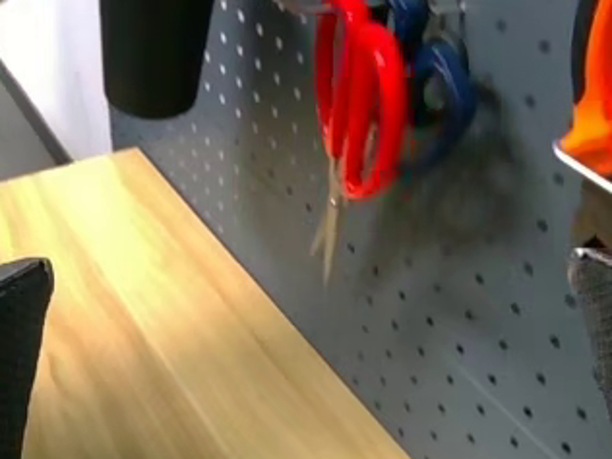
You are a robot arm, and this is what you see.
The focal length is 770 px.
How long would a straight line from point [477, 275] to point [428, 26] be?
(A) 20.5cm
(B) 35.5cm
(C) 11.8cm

C

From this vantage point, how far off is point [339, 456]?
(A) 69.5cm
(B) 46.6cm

B

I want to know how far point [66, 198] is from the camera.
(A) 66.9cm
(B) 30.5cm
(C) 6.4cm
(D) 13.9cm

A

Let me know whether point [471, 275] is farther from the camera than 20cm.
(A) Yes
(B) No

A

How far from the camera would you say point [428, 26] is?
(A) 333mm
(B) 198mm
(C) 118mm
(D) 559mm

A

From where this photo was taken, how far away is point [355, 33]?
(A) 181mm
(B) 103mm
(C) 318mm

C

